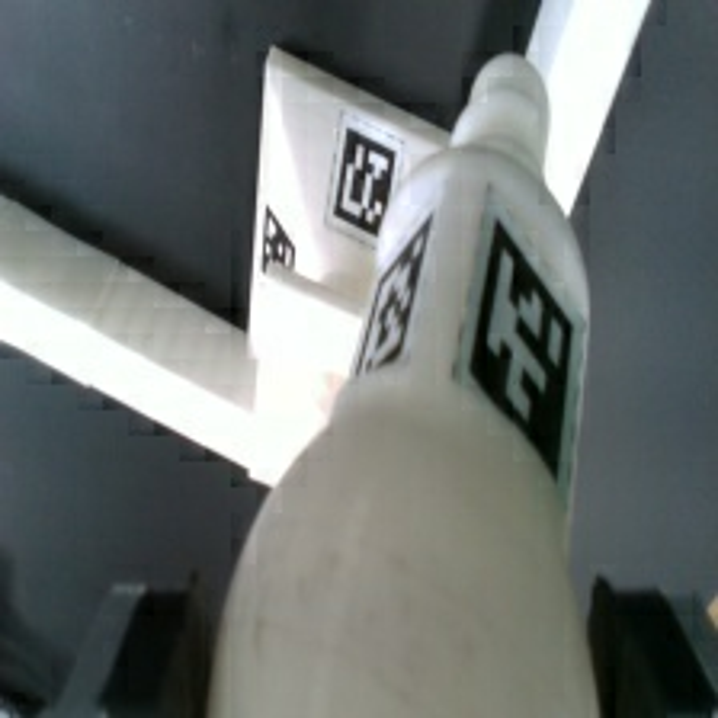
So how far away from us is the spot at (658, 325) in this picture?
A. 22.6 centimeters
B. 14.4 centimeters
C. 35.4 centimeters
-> A. 22.6 centimeters
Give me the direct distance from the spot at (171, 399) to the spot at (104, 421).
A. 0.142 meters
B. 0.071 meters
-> B. 0.071 meters
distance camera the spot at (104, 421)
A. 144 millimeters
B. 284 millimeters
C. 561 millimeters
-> B. 284 millimeters
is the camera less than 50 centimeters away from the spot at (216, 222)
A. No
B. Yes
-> B. Yes
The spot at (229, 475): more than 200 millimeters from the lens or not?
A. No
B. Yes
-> B. Yes
